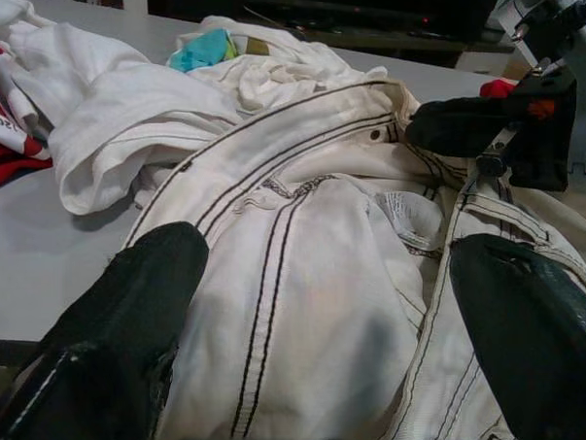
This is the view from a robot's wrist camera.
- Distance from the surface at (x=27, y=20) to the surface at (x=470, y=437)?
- 43.6 centimetres
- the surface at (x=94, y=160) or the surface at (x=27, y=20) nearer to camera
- the surface at (x=94, y=160)
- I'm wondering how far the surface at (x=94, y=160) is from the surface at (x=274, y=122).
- 11.1 centimetres
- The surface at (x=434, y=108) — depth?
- 25.1 centimetres
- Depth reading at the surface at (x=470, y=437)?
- 14.7 centimetres
